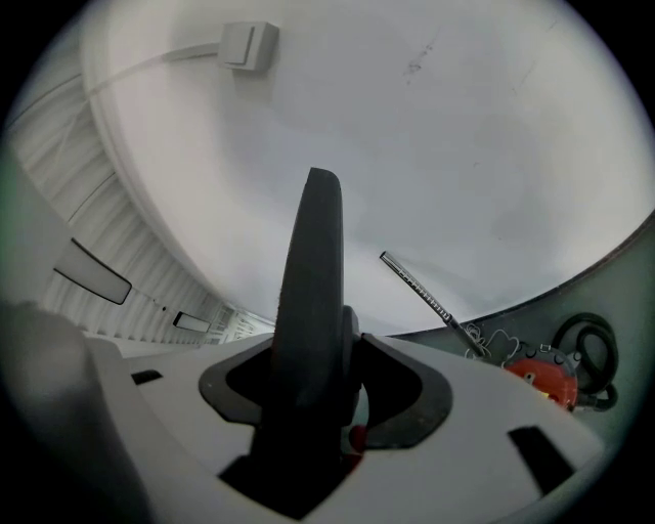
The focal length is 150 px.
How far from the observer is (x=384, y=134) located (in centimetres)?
21.3

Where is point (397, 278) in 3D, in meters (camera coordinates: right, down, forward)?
(0.256, 0.065, 0.546)

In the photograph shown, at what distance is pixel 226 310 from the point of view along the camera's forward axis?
339.5cm

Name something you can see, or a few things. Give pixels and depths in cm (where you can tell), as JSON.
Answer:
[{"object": "black hose coil", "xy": [587, 344]}, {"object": "ribbed wand", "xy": [420, 291], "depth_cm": 45.1}]

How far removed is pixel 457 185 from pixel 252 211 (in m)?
0.554

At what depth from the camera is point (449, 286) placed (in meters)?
0.487

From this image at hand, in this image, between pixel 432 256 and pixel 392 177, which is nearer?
pixel 392 177

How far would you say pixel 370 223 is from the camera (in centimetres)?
38.3

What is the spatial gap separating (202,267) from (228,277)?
38.5cm

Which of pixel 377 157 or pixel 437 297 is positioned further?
pixel 437 297

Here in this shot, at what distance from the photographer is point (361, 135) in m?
0.225

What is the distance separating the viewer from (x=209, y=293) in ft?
8.341

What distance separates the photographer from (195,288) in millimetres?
2099

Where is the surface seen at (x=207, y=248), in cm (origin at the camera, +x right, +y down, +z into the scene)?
(-76.8, -8.4, 82.9)

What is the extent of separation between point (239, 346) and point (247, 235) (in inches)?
24.05

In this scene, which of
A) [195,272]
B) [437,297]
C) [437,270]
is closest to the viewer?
[437,270]

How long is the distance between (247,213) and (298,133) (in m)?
0.329

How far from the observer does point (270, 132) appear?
0.827 feet
